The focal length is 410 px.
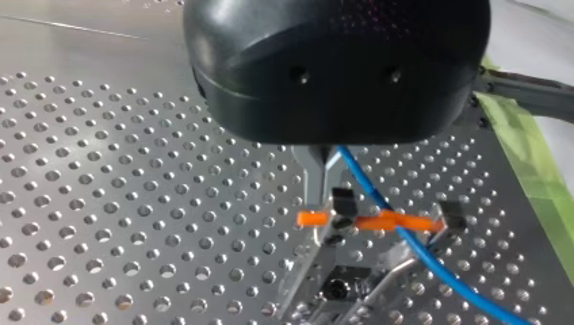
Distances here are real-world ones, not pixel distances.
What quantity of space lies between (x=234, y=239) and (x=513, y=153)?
0.277 m

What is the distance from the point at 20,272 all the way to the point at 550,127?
0.459 metres

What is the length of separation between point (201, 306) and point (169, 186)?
0.278 feet

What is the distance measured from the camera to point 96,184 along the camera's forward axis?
267 millimetres

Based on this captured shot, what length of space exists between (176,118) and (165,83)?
0.042 m

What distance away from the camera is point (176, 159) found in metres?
0.294

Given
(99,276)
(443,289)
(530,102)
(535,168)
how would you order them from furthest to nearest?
(530,102) → (535,168) → (443,289) → (99,276)

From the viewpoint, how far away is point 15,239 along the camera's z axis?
234 millimetres

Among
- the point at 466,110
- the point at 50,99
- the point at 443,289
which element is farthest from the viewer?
the point at 466,110

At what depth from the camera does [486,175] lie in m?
0.359

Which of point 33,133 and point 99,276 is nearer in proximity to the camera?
point 99,276

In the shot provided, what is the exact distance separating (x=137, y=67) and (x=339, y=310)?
292 millimetres

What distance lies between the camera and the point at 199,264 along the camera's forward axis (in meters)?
0.249

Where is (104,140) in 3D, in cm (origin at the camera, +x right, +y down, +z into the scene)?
(-13.1, -2.5, 29.0)

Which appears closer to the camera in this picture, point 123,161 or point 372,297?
point 372,297

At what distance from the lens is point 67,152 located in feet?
0.918

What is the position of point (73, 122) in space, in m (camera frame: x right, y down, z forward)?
(-0.155, -0.038, 0.294)

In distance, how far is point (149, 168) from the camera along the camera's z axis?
0.284 meters

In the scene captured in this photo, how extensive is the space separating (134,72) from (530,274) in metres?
0.343

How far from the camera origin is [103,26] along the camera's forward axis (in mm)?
367

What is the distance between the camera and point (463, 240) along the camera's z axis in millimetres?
306

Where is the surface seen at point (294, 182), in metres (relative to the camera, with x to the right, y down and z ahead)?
(0.002, 0.005, 0.307)

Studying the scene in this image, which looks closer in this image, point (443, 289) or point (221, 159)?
point (443, 289)
